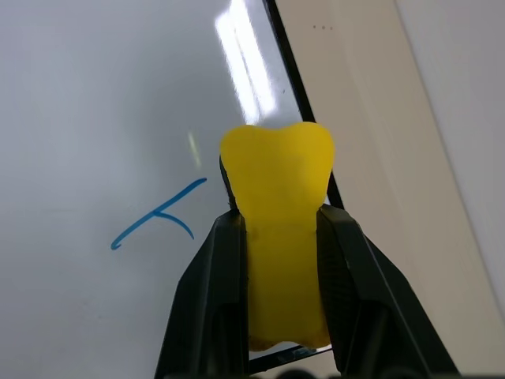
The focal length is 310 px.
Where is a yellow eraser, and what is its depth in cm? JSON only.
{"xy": [276, 237], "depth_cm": 8.8}
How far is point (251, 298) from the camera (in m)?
0.086
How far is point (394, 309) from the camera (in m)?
0.061
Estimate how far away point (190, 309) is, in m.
0.062
